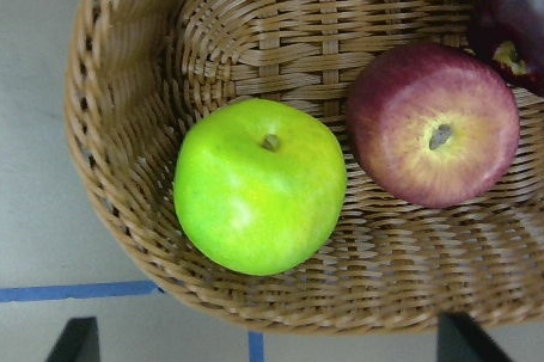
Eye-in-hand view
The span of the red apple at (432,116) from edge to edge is 3.0 inches.
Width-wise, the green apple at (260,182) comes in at 3.1 inches.
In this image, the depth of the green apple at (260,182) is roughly 9.6 inches.
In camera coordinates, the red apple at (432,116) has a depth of 9.4 inches.
